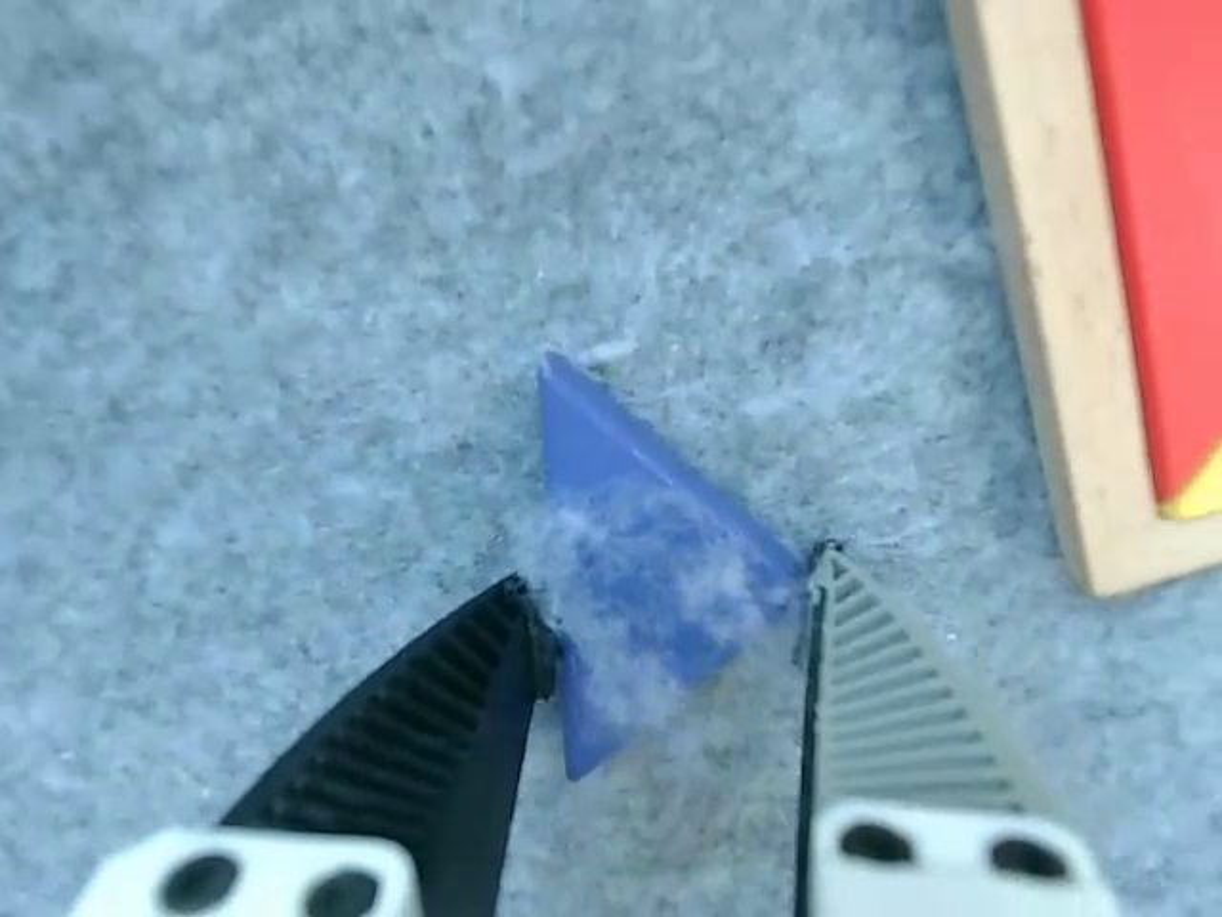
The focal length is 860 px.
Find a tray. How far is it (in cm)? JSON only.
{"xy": [1032, 325], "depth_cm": 9.6}
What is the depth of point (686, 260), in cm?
9.9
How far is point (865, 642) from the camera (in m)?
0.10
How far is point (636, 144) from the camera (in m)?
0.09
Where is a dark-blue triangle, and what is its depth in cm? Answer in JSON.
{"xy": [650, 556], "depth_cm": 10.7}
